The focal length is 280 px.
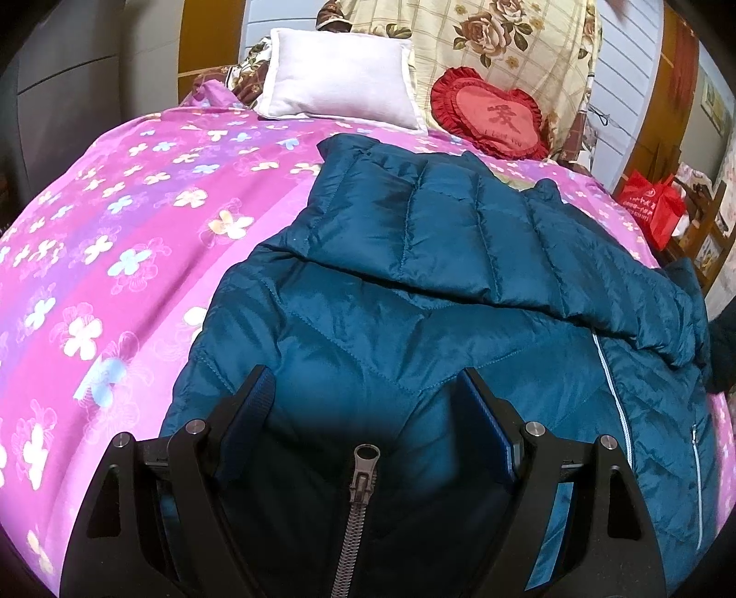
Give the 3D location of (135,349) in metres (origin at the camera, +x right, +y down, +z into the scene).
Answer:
(-0.136, 0.028, 0.126)

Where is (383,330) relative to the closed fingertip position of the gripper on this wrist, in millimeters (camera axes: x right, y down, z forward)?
(10, -20, 14)

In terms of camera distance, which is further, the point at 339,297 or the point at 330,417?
the point at 339,297

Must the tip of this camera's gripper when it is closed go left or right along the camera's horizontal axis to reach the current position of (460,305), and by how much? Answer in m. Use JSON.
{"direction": "right", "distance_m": 0.058}

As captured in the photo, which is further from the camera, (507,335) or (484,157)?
(484,157)

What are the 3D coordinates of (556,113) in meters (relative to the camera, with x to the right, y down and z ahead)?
(0.669, -0.655, 0.653)

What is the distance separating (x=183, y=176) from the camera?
10.95 inches

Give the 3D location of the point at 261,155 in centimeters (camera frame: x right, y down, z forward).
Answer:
(-14.1, -19.9, 33.2)

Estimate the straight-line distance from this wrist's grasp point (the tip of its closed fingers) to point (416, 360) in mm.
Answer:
27

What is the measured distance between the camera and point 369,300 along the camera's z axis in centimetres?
15.6

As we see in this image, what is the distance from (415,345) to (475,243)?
0.094 meters

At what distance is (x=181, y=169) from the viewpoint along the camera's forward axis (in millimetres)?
294

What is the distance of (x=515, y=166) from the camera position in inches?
26.23

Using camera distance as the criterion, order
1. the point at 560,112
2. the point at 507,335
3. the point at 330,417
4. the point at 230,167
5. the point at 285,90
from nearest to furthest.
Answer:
the point at 330,417
the point at 507,335
the point at 230,167
the point at 285,90
the point at 560,112

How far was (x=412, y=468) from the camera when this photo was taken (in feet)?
0.336

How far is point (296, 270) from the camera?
0.526 ft

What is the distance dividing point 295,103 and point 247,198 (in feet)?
1.410

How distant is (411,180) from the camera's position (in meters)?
0.231

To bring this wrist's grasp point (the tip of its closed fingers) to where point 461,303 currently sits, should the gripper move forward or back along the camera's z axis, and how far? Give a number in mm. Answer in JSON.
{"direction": "forward", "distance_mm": 37}

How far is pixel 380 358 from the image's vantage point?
134 mm

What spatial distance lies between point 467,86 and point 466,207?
0.838m

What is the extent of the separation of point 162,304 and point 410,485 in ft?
0.578

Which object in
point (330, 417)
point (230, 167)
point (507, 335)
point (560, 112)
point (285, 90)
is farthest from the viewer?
point (560, 112)

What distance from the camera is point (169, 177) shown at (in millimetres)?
277

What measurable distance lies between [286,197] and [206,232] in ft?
0.299

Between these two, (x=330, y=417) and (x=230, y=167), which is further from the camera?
(x=230, y=167)

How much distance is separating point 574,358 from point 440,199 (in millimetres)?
155
